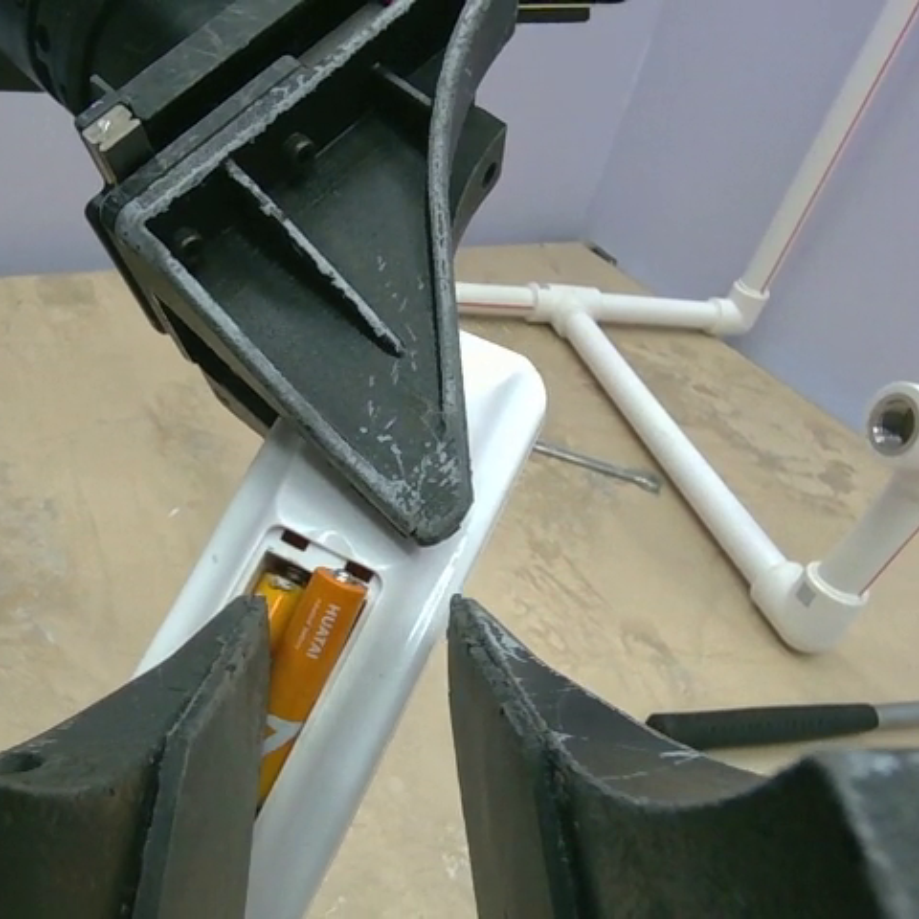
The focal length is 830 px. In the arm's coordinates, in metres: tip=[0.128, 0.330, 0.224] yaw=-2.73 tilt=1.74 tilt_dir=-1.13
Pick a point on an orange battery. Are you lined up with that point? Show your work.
Orange battery: at (330, 602)
Spot straight below the gripper: (359, 623)
Gap right in the image ~ -0.006 m
Gap up in the image ~ 0.004 m
Image right, in the arm's axes = (cos(yaw), sin(yaw)) = (cos(-2.73), sin(-2.73)) = (-0.916, -0.400)
Image up, in the arm's axes = (-sin(yaw), cos(yaw)) = (0.400, -0.916)
Move = gap right * image right + gap up * image up = -0.006 * (-0.916, -0.400) + 0.004 * (0.400, -0.916) = (0.007, -0.001) m
Goal = tip + move = (0.128, 0.330) + (0.007, -0.001) = (0.135, 0.329) m
Distance to move = sqrt(0.007**2 + (-0.001)**2) = 0.007 m
Lined up (within 0.02 m)? 0.007 < 0.02, so yes
